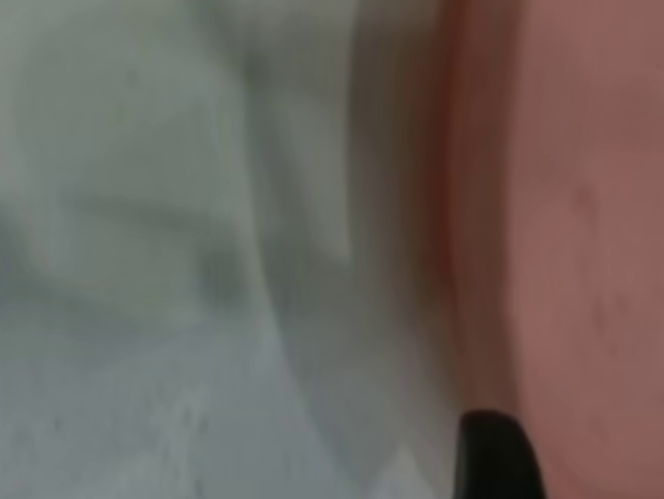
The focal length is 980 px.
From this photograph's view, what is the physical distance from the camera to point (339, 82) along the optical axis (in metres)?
0.146

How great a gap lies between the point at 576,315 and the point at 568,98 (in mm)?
40

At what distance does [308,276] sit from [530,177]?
1.73 inches

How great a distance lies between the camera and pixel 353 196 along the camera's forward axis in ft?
0.497

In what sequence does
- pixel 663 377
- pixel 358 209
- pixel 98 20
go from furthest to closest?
pixel 663 377 → pixel 358 209 → pixel 98 20

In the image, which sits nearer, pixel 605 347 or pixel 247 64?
pixel 247 64

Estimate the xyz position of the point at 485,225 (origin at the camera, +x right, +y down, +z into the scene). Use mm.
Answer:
(26, -4, 164)

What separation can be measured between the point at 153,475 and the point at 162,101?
0.173 ft

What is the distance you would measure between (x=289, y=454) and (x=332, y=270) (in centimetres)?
3.0

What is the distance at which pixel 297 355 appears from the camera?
0.496 feet

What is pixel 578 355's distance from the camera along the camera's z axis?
0.183 meters

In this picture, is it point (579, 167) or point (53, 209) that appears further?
point (579, 167)

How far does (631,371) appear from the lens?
7.64 inches

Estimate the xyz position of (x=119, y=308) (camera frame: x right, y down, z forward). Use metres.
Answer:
(-0.028, 0.008, 0.131)

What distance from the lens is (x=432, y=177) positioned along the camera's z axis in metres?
0.159

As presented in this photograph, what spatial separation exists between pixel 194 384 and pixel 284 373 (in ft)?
0.052

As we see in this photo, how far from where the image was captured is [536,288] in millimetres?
172

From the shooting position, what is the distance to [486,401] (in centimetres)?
17.3

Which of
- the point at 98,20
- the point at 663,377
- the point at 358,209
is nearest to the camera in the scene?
the point at 98,20

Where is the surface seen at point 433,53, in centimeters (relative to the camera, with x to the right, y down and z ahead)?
(1.6, -3.1, 15.5)

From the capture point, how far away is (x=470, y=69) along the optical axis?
15.7 cm

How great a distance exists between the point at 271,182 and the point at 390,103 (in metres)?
0.024
